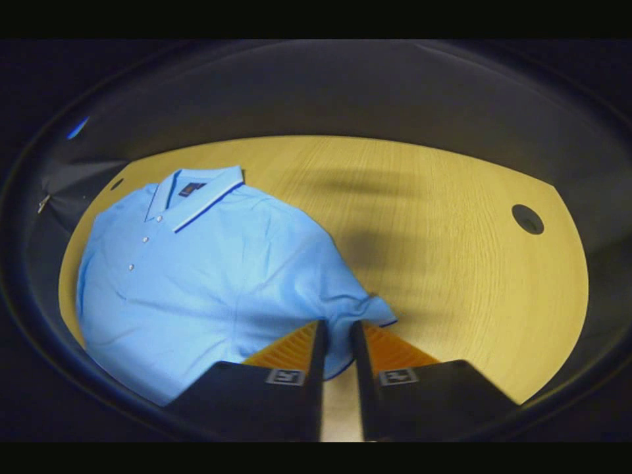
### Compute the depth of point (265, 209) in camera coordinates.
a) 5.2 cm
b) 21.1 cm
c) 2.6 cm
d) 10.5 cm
b) 21.1 cm

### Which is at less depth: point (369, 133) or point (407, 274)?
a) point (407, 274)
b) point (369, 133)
a) point (407, 274)

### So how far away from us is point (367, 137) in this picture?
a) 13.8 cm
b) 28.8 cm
b) 28.8 cm

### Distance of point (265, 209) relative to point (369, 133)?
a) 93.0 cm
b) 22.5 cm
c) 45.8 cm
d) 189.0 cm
b) 22.5 cm

